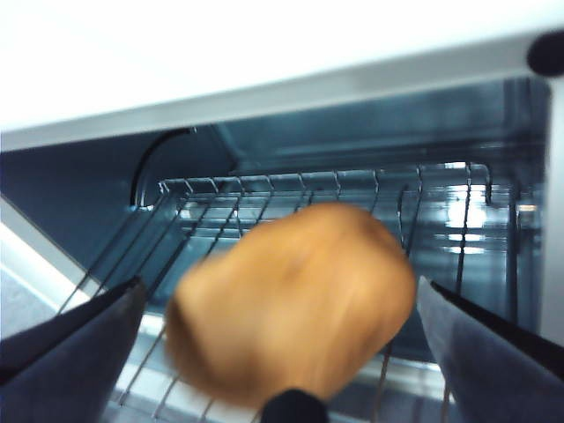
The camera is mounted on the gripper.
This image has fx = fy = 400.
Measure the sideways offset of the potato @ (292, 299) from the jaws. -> Right 0.1cm
